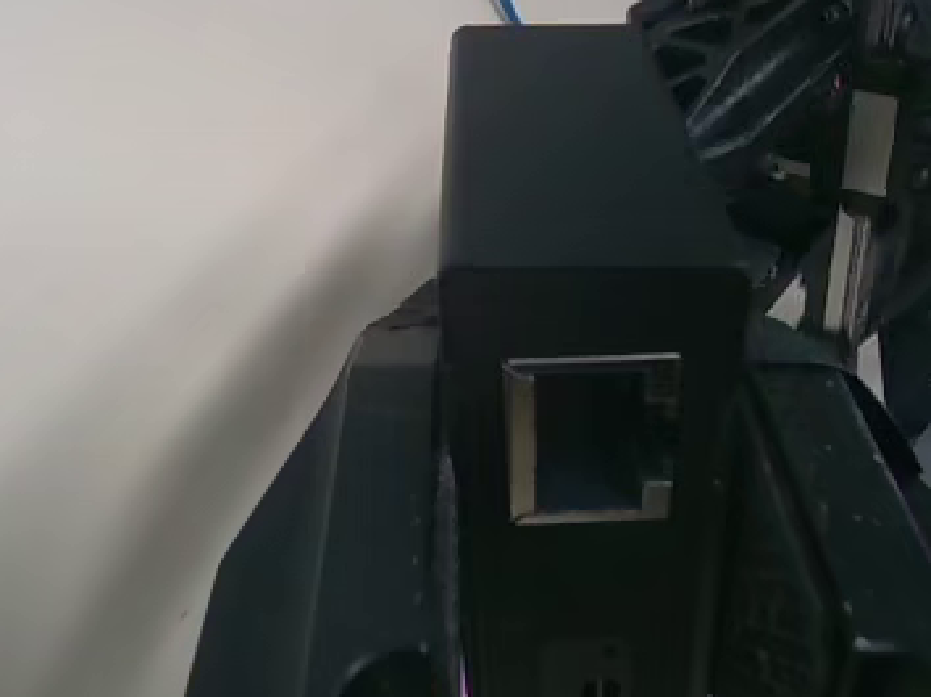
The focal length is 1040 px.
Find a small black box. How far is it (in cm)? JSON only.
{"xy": [579, 393], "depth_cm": 7.3}
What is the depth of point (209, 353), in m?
0.22
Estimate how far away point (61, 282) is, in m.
0.21
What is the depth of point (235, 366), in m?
0.22
